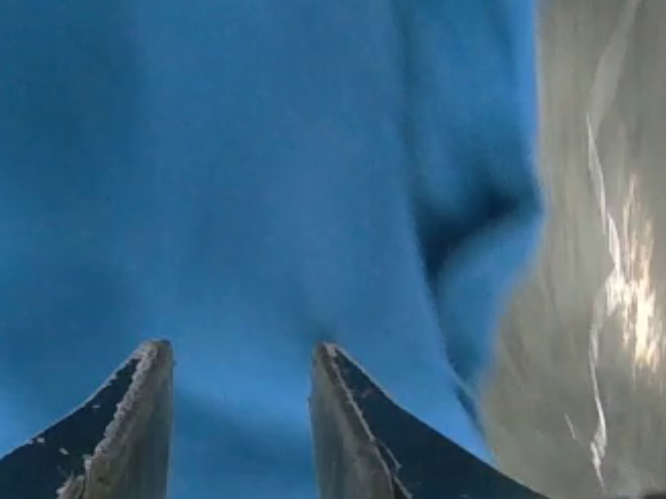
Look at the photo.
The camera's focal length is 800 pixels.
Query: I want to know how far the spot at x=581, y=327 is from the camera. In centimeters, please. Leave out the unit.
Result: 20.8
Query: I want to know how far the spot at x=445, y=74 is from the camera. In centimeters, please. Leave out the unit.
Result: 18.2
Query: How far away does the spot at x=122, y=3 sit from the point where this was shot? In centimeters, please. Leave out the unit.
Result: 17.1
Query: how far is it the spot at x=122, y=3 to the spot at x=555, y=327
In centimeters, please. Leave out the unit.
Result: 13.1
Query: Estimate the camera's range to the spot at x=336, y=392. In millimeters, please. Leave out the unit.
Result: 116
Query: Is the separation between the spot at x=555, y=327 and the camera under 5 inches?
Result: No.
